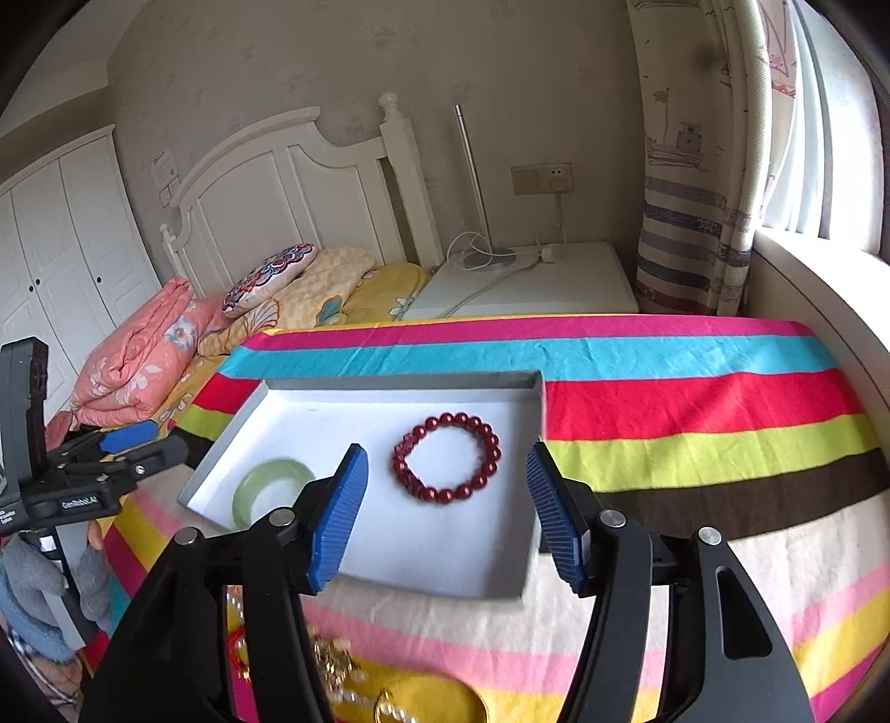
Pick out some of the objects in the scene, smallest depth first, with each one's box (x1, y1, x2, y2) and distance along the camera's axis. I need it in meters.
1. white shallow box: [179, 373, 542, 600], 0.182 m
2. green jade bangle: [232, 458, 315, 530], 0.251 m
3. patterned pillow: [222, 244, 318, 319], 0.894 m
4. white wooden bed: [160, 92, 443, 296], 1.000 m

